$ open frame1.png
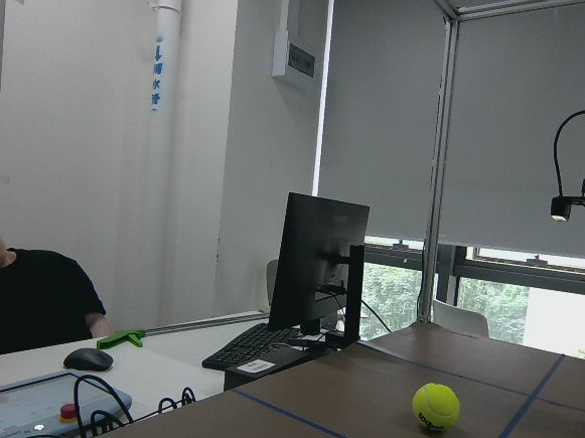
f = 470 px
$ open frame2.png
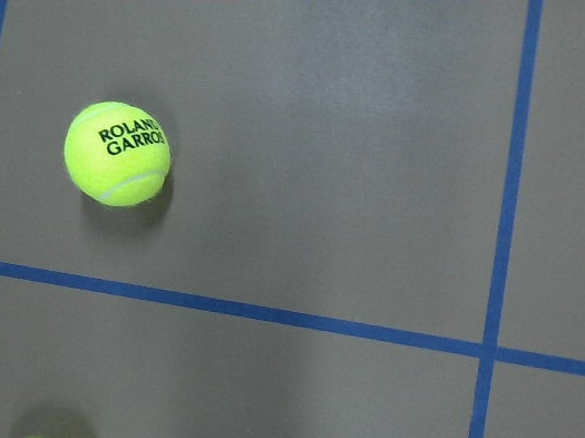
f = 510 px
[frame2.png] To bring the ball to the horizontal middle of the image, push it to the right.
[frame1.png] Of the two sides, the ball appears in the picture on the right.
